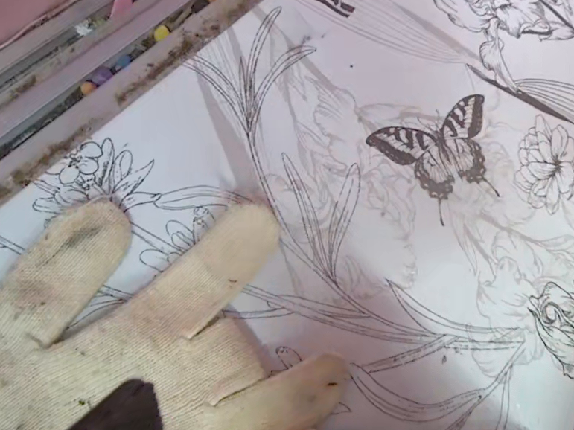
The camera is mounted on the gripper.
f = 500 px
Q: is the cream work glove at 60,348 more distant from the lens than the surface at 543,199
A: No.
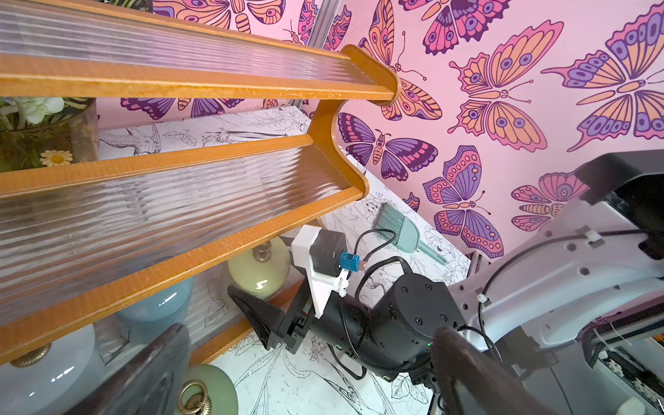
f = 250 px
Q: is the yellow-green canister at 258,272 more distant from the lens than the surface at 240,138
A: No.
